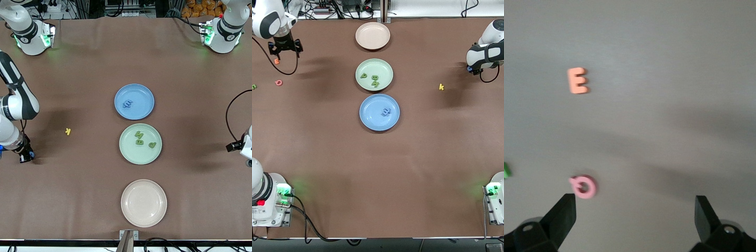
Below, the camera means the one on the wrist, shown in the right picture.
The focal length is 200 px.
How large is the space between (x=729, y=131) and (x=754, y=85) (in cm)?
5.9

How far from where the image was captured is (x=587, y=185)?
0.954 feet

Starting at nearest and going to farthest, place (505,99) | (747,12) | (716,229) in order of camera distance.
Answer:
1. (716,229)
2. (747,12)
3. (505,99)

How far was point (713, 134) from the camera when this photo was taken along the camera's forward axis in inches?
9.34

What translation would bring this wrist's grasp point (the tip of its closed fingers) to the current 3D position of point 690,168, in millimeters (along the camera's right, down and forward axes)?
(72, -11, 87)

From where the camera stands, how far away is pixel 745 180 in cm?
23.5

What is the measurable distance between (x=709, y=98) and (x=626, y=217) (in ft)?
0.641

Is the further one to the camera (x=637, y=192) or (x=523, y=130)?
(x=523, y=130)

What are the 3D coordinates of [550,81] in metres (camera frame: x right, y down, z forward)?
(-0.104, -0.059, 0.281)

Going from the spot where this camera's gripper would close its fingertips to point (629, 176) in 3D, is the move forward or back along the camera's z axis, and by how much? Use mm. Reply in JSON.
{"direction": "forward", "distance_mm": 110}

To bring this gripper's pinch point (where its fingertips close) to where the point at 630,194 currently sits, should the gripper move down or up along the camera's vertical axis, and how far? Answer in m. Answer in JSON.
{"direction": "down", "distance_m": 0.029}

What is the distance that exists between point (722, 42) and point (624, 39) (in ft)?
0.374

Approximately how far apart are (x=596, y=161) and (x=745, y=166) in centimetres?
19.1

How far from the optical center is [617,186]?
281 millimetres

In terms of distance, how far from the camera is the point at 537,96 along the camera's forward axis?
0.950 feet

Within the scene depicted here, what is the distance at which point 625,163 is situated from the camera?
27.2cm

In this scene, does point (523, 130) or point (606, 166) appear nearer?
point (606, 166)

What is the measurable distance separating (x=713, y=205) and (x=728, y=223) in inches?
6.39

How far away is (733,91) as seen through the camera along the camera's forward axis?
0.736 ft

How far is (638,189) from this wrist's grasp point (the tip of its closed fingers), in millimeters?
112

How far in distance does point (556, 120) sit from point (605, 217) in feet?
0.502

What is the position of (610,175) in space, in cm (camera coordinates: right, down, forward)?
(-2.6, 6.9, 28.1)

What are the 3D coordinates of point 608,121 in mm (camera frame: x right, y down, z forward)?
(-28, -6, 269)

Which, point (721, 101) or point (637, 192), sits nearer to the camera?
point (721, 101)

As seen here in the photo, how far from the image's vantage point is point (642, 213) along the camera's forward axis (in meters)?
0.277

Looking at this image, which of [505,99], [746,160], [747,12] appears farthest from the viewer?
[505,99]

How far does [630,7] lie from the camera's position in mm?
239
